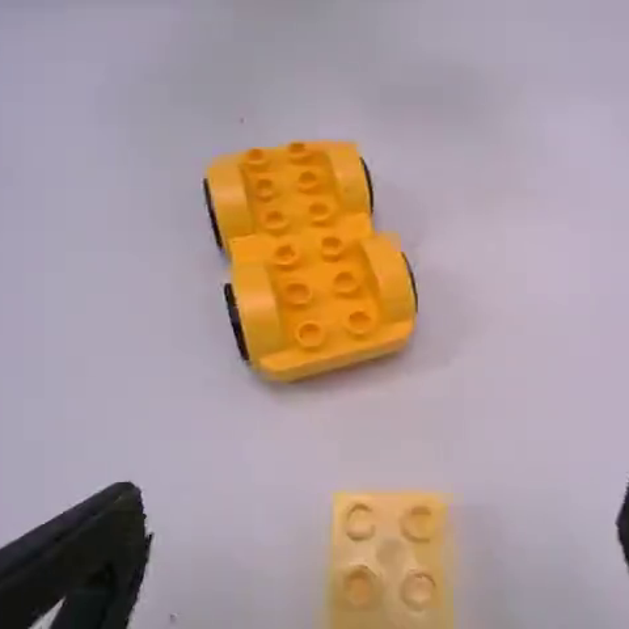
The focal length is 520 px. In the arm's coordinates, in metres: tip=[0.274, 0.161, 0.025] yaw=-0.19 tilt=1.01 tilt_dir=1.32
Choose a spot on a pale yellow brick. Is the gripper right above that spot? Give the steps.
Pale yellow brick: at (392, 560)
Going straight down, the gripper lands at: (366, 548)
Gap right in the picture ≈ 0.007 m
Gap up in the picture ≈ -0.003 m
Picture right, in the arm's axes = (cos(yaw), sin(yaw)) = (cos(-0.19), sin(-0.19)) = (0.982, -0.189)
Picture up, in the arm's axes = (-sin(yaw), cos(yaw)) = (0.189, 0.982)
Move = gap right × picture right + gap up × picture up = 0.007 × (0.982, -0.189) + (-0.003) × (0.189, 0.982) = (0.006, -0.004) m
Goal = tip + move = (0.274, 0.161) + (0.006, -0.004) = (0.280, 0.157) m
Length of the move = √(0.006² + (-0.004)²) = 0.007 m
Lined up (within 0.02 m)? 0.007 < 0.02, so yes
